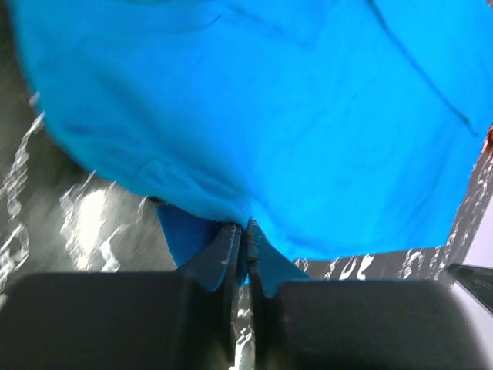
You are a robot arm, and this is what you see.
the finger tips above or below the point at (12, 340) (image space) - Above
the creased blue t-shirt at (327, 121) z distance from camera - 27.6cm
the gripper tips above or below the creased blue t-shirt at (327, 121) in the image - Below
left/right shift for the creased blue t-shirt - Right by 7.5cm
